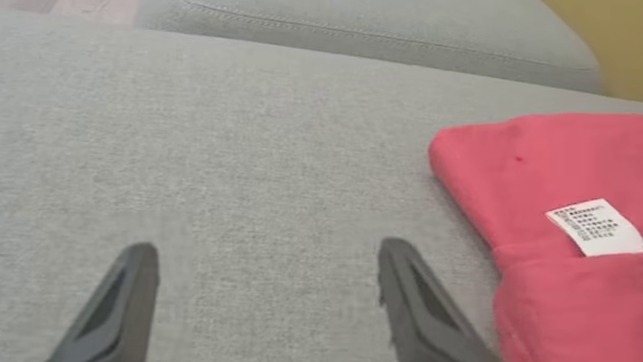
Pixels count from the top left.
Question: Give the 3D distance separating pixel (275, 206) and pixel (325, 355). (Unit: cm) Digits only.
Answer: 7.9

Question: What's the distance to pixel (414, 307) from the camera position? (Unit: cm) Digits only.
Answer: 8.8

Question: Which is farther from the spot the photo was taken from, pixel (188, 108) or pixel (275, 206)?
Answer: pixel (188, 108)

Question: Depth of pixel (192, 286) from the viewer? (Unit: cm) Digits only.
Answer: 20.8

Question: Where along the depth axis is pixel (325, 355), counting from the camera? (Unit: cm) Digits only.
Answer: 19.9

Question: Of pixel (153, 58) and pixel (324, 323), is the latter farther from the camera?
Answer: Nope

Question: Pixel (188, 108) to pixel (192, 286), how far? (Unit: cm) Digits only.
Answer: 13.1

